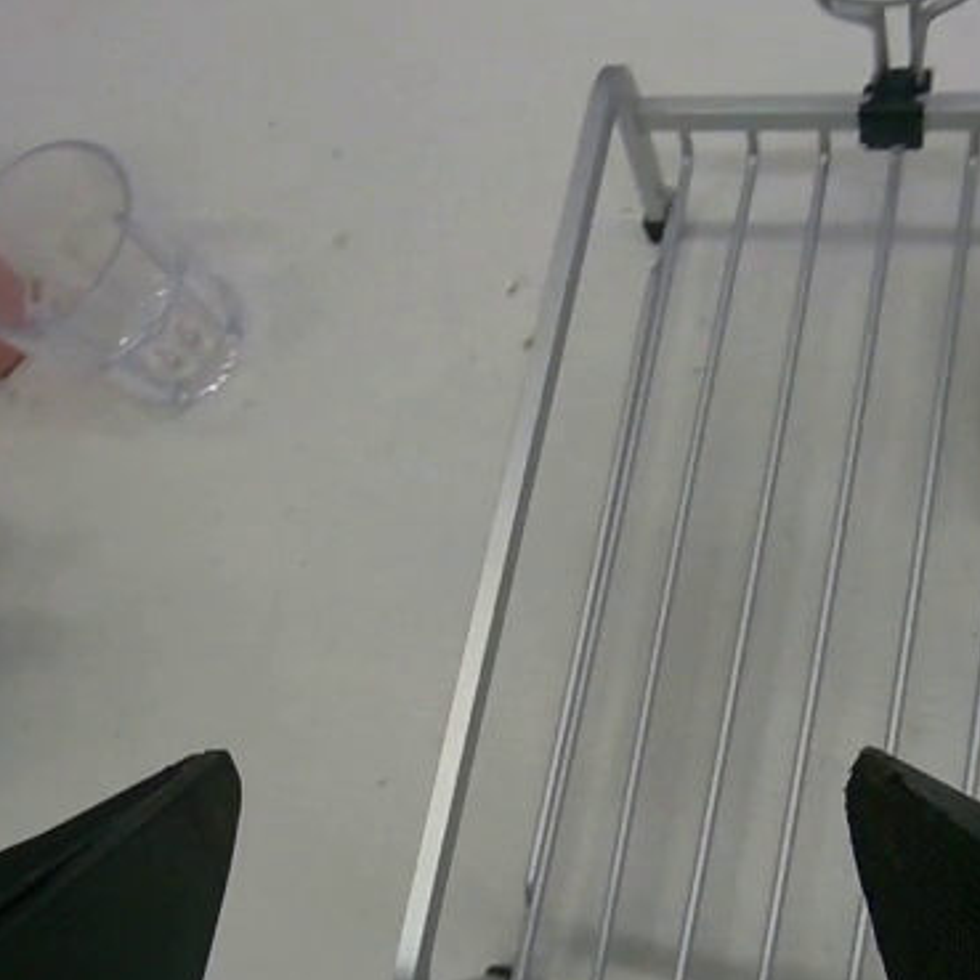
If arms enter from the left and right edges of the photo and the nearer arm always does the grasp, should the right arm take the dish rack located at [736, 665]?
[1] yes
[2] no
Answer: [1]
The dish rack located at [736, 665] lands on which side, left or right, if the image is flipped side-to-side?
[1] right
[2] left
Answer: [2]
